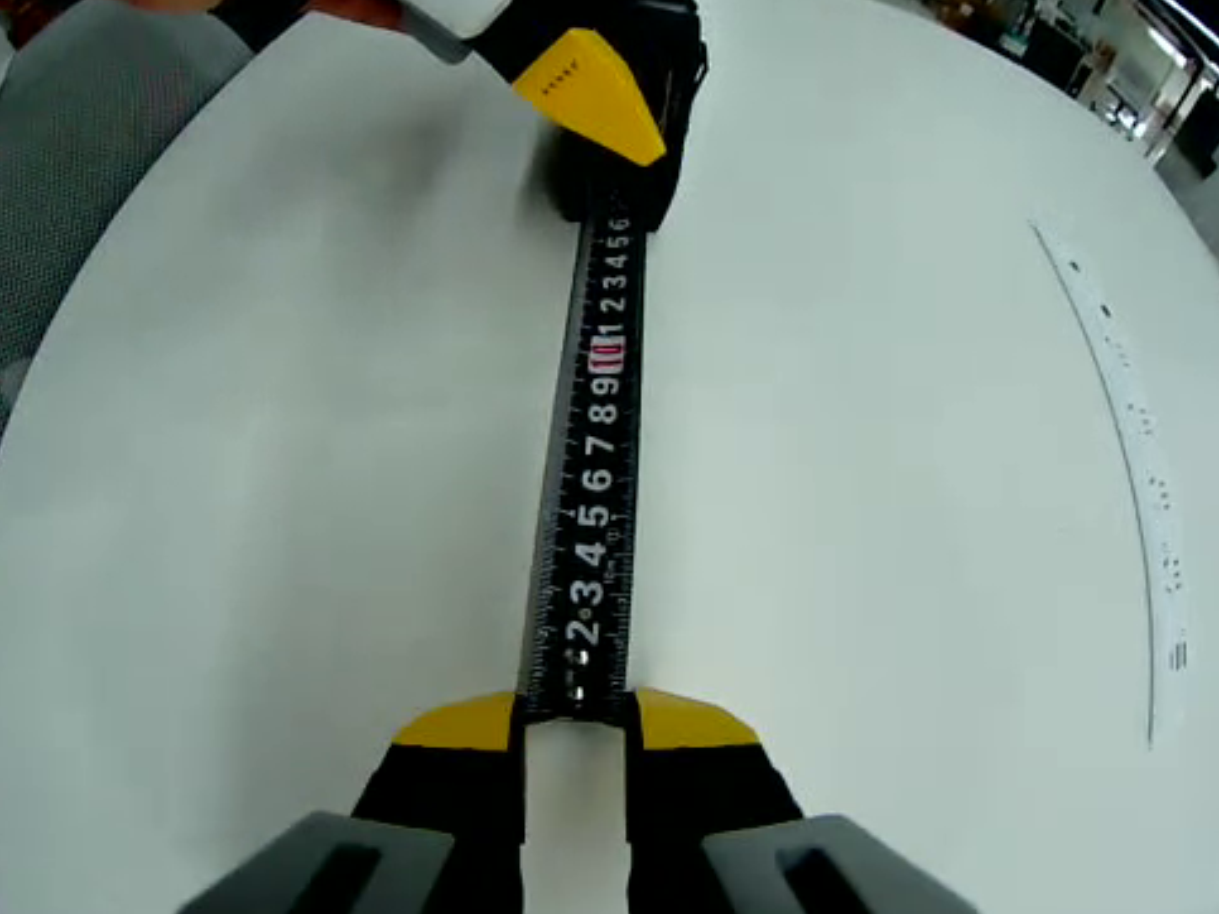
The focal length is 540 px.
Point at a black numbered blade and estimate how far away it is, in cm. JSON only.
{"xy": [576, 657], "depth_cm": 11.3}
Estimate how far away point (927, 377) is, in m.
0.171
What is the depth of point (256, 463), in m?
0.151
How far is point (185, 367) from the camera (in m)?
0.167
